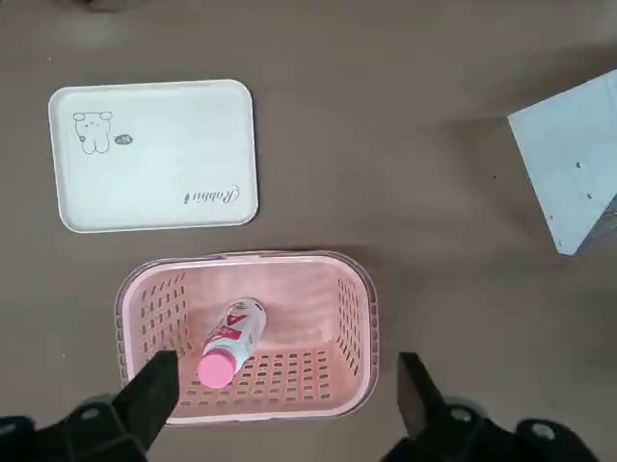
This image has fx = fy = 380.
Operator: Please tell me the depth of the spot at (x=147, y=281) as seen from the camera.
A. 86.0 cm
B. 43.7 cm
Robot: B.
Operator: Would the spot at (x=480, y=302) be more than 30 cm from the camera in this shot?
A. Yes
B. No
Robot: A.
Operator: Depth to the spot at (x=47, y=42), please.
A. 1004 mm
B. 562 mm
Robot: B.
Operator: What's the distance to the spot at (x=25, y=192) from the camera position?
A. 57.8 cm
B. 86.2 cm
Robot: A.
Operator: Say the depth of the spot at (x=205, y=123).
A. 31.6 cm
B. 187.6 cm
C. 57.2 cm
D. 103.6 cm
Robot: C.
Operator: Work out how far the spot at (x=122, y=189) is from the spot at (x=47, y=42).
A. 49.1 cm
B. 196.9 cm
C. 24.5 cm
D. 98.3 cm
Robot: C.
